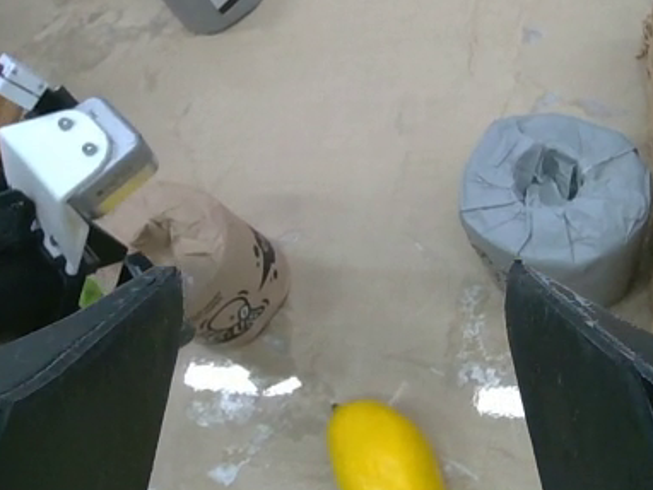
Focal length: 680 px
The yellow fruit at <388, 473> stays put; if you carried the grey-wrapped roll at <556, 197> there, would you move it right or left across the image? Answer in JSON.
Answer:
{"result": "left"}
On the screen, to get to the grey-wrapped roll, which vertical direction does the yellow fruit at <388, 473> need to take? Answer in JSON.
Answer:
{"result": "up"}
